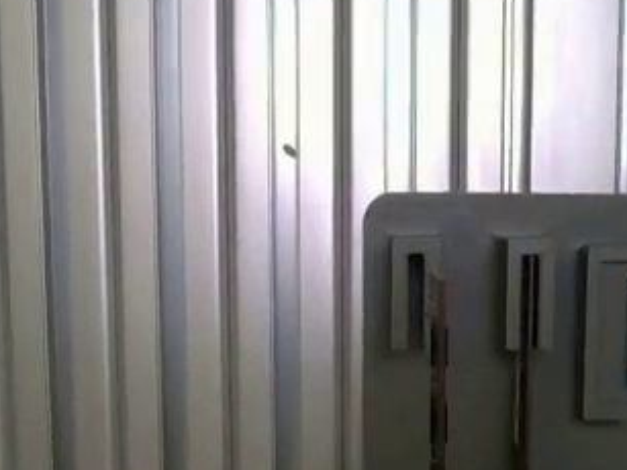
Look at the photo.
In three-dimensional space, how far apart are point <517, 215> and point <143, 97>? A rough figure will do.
roughly 13 centimetres
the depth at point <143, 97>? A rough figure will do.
roughly 28 centimetres
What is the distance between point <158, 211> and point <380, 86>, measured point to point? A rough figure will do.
roughly 9 centimetres
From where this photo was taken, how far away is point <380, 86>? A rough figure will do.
roughly 28 centimetres
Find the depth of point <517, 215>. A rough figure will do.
roughly 27 centimetres
